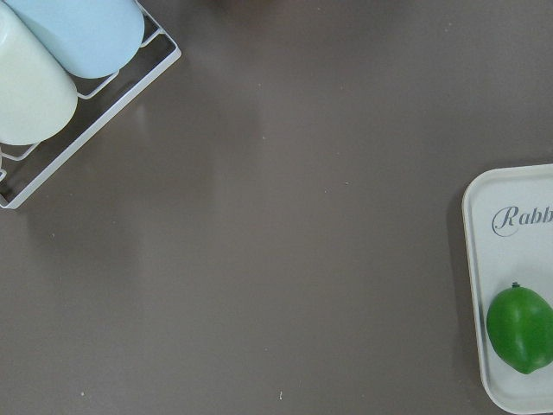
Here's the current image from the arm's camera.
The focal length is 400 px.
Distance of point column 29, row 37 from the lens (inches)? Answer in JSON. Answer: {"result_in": 10.3}
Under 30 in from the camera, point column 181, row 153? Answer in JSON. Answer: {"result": true}
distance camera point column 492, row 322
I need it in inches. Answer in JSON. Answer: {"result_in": 13.8}
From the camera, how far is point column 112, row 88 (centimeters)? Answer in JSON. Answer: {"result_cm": 39.6}
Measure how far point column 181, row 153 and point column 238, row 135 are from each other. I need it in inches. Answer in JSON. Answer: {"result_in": 2.3}
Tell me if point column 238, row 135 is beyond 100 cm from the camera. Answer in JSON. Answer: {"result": false}
